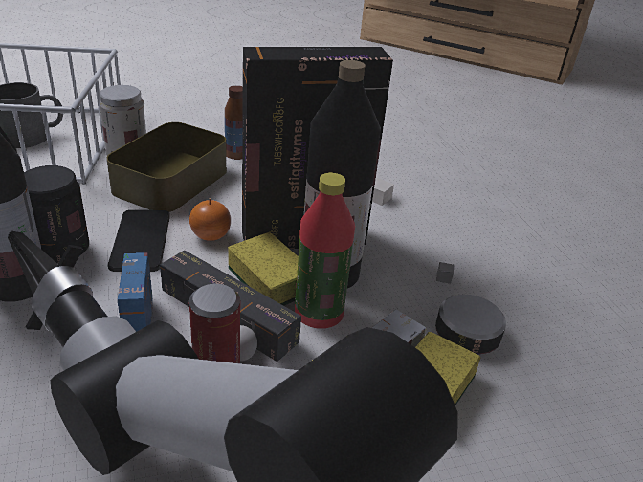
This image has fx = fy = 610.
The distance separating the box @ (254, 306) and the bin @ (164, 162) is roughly 48.5 cm.
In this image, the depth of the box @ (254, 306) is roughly 75.7 cm.
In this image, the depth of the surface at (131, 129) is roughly 108.4 cm.
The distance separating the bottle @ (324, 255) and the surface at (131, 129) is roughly 53.7 cm.
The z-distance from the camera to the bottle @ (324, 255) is 73.3 cm.
